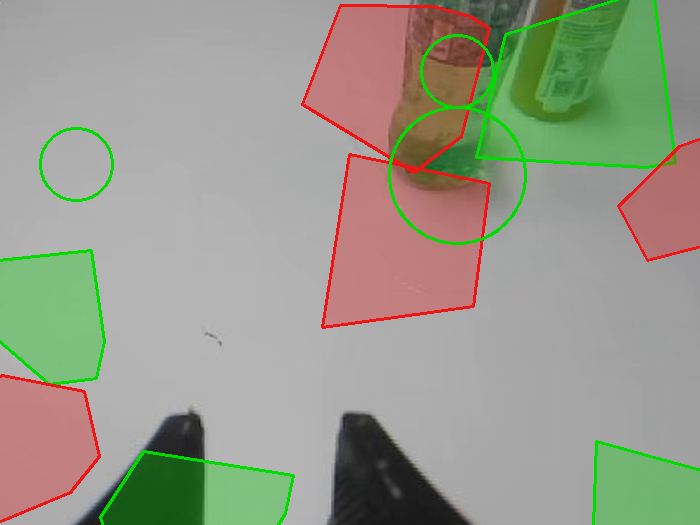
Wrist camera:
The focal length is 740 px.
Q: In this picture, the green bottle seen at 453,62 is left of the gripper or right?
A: right
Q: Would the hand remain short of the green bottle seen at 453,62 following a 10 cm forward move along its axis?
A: yes
